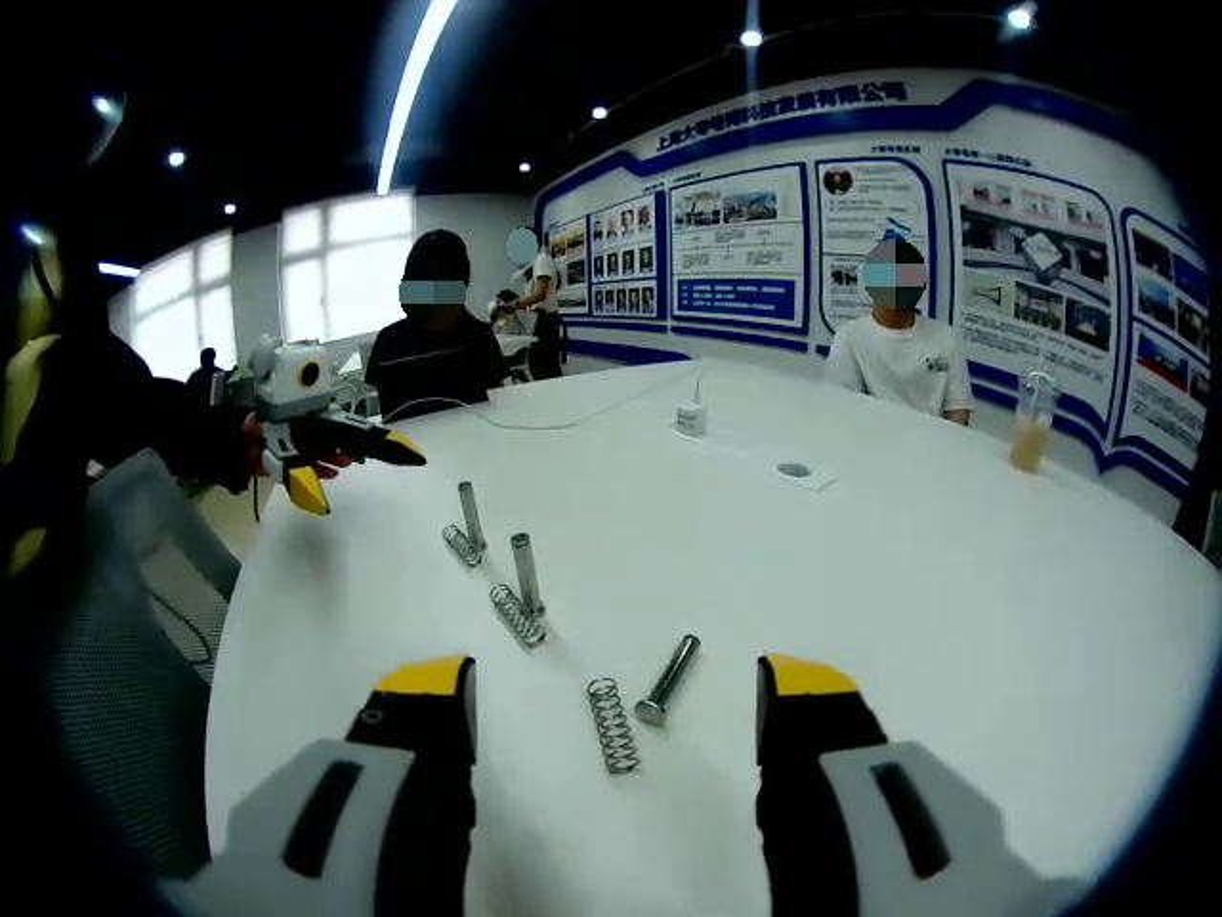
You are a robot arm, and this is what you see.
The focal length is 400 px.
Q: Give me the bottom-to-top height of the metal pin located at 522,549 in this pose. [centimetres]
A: about 5.7 cm
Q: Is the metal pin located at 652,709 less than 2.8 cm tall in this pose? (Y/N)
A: Y
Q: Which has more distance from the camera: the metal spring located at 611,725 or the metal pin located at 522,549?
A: the metal pin
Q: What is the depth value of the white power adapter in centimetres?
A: about 53.9 cm
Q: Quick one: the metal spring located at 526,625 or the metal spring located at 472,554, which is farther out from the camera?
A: the metal spring located at 472,554
